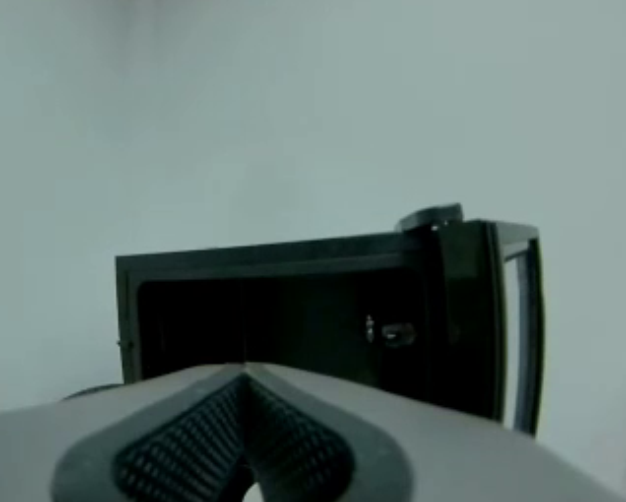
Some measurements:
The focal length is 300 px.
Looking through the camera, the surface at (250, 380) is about 0.105 metres away.
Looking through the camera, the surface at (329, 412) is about 0.082 metres away.
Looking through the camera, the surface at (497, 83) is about 0.734 metres away.
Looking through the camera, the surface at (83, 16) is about 0.740 metres away.
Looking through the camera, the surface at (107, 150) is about 0.906 metres away.
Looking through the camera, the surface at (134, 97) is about 0.966 metres away.
